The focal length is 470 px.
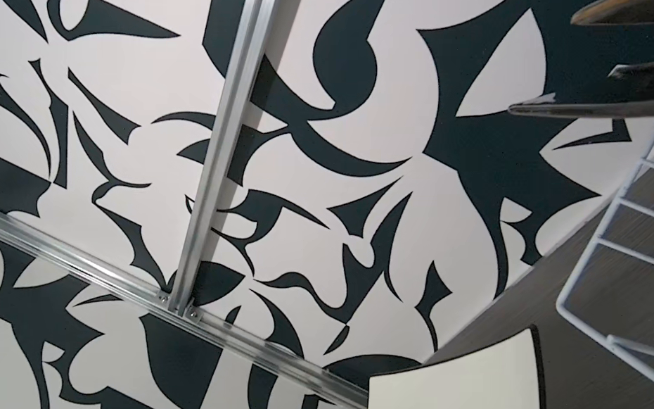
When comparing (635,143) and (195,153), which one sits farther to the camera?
(195,153)

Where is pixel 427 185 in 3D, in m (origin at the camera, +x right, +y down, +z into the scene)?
(0.119, -0.021, 0.601)

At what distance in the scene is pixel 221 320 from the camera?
0.86m

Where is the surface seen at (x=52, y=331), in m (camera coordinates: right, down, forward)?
(-0.463, 0.199, 0.741)

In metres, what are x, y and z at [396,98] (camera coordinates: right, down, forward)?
(0.072, -0.110, 0.542)

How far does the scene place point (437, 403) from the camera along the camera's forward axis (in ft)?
1.33

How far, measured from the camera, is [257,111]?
0.58 m

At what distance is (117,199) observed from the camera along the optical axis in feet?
2.35

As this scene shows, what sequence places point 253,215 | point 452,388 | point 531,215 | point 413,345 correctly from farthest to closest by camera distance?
point 413,345, point 253,215, point 531,215, point 452,388

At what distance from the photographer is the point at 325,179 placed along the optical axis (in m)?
0.63

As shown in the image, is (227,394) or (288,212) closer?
(288,212)

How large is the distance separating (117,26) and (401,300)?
52.3 centimetres

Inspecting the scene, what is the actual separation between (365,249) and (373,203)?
7.8 cm

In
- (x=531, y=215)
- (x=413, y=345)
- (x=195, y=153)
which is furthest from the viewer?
(x=413, y=345)

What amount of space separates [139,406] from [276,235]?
34.7 cm

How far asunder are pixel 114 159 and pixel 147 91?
0.450 feet

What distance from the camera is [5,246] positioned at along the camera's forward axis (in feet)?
2.60

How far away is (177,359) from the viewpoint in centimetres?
80.4

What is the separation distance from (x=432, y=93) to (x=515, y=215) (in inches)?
7.08

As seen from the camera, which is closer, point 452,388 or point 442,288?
point 452,388

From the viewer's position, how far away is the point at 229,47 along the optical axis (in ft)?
1.76

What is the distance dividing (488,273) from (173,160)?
454mm

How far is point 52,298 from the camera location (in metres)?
0.77
